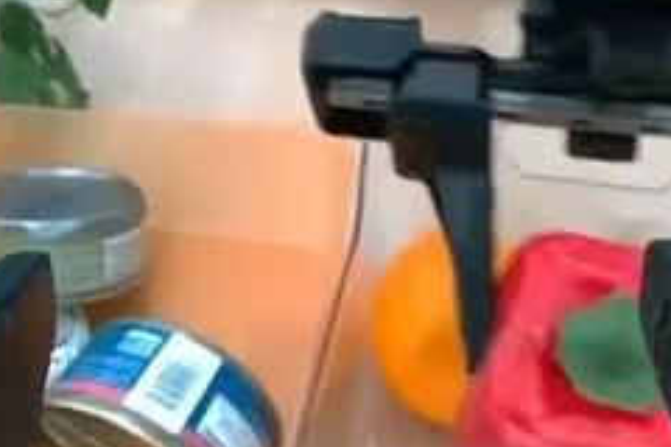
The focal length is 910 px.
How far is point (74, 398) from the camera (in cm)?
28.7
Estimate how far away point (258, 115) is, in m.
0.513
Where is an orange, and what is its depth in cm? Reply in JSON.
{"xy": [415, 336], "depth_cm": 30.7}
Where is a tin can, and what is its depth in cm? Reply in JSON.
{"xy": [160, 428], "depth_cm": 27.7}
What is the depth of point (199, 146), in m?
0.416
